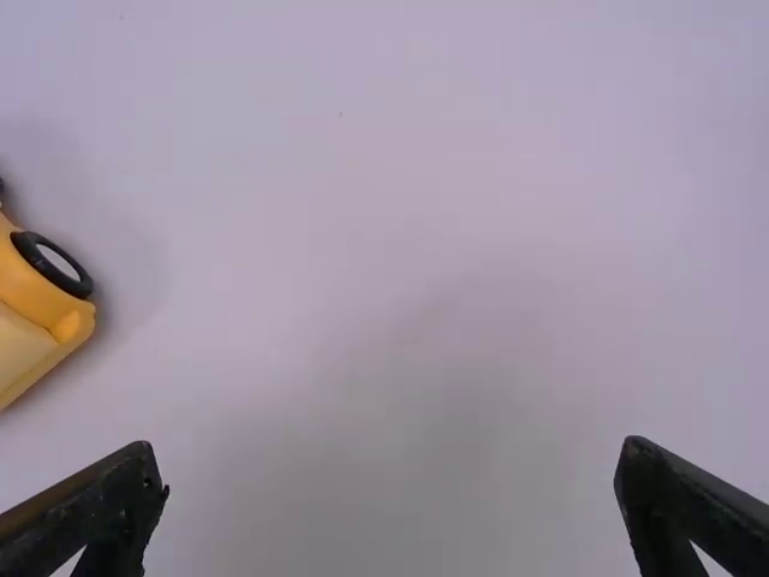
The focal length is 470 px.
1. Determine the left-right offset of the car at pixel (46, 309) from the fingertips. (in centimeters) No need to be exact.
10 centimeters left
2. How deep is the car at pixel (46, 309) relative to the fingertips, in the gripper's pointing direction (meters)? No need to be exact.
~0.05 meters
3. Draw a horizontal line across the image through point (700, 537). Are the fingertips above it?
yes
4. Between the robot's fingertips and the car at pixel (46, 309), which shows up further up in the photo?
the car at pixel (46, 309)
